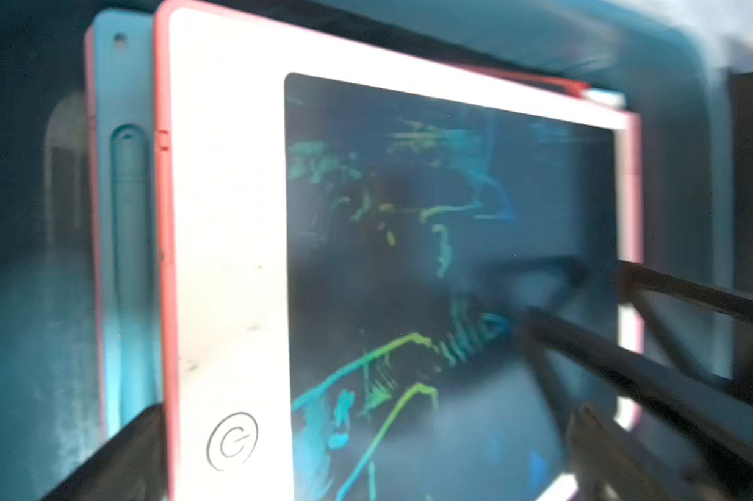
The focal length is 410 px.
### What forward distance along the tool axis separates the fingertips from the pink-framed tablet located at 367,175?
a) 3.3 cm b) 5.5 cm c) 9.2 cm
b) 5.5 cm

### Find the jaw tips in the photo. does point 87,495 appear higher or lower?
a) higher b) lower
b) lower

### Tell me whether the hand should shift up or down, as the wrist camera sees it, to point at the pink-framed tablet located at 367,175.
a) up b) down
a) up

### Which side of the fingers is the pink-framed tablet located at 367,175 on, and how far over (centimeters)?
0.2 cm to the left.

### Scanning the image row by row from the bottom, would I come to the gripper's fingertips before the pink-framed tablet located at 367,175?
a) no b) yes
b) yes

